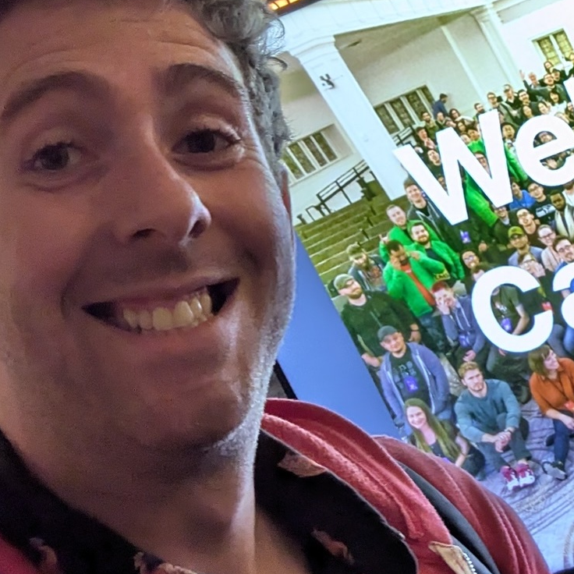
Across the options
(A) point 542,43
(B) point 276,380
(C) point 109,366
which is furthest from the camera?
(B) point 276,380

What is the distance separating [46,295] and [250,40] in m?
0.37

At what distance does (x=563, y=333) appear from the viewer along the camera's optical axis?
178cm

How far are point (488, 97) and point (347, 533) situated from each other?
107 cm

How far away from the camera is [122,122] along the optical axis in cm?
82

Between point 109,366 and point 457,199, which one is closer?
point 109,366

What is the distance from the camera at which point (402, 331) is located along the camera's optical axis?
1869 millimetres

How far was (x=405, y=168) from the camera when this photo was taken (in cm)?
185

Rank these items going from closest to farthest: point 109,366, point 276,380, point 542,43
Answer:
point 109,366, point 542,43, point 276,380

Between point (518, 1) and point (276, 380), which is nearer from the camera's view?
point (518, 1)

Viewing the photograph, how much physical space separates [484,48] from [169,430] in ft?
4.00

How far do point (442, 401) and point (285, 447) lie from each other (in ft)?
3.00

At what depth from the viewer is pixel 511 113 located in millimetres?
1778

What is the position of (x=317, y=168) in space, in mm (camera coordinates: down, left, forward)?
(-215, -55, 1881)

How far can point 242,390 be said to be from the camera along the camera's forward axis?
2.62ft

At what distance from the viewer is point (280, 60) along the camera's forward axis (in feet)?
3.86

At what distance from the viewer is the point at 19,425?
0.83 meters

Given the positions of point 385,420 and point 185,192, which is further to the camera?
point 385,420

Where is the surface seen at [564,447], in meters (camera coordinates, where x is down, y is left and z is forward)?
(0.29, -0.50, 1.80)

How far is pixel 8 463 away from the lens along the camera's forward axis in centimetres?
80

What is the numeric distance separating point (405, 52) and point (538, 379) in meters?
0.62

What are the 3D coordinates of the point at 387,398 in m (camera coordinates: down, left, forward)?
(0.21, -0.19, 1.90)

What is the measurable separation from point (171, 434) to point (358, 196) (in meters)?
1.16
